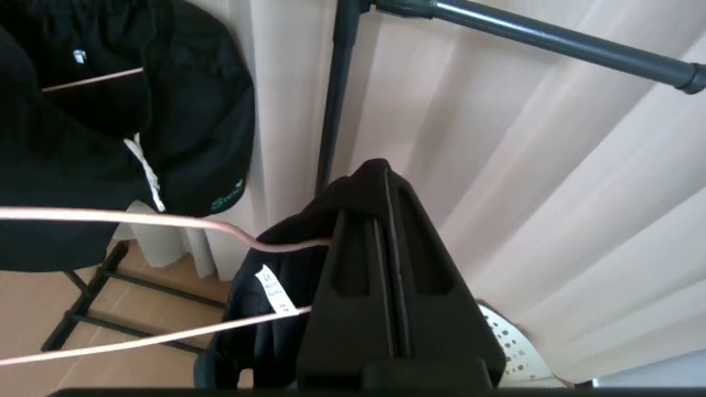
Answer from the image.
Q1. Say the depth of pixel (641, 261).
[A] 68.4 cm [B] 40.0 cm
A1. A

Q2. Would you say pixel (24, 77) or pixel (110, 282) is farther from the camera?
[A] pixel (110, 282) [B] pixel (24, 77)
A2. A

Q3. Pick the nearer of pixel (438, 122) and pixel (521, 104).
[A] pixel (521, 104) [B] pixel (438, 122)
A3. A

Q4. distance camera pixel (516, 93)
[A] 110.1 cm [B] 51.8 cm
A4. B

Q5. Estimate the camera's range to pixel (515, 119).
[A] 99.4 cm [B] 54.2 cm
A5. B

